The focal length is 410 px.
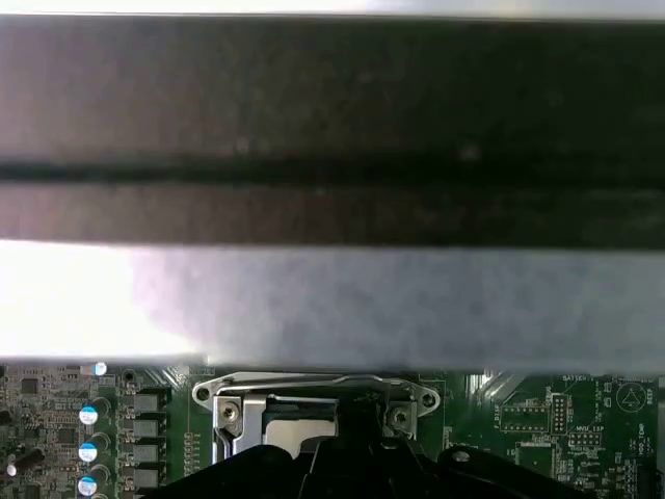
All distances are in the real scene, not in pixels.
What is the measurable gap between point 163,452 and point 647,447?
0.668ft

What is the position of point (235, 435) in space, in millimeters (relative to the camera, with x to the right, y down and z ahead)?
(-39, 74, 169)

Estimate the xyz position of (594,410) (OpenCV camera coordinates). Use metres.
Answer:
(0.111, 0.065, 0.171)

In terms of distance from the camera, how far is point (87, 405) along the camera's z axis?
0.546ft

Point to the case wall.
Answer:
(333, 136)

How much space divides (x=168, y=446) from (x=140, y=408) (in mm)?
22

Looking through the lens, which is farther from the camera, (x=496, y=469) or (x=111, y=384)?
(x=111, y=384)

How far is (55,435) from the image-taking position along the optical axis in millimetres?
175

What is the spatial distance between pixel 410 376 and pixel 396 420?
1.8 centimetres

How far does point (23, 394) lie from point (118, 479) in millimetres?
55

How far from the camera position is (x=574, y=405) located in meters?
0.171

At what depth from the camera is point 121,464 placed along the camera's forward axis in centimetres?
17.4

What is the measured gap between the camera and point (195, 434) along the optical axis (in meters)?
0.173

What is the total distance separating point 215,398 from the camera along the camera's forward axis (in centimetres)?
16.9

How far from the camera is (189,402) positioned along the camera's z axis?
0.173 meters

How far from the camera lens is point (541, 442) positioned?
0.563 feet

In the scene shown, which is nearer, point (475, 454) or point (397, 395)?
point (475, 454)

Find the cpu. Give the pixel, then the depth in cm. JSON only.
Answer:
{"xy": [296, 428], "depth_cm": 16.4}
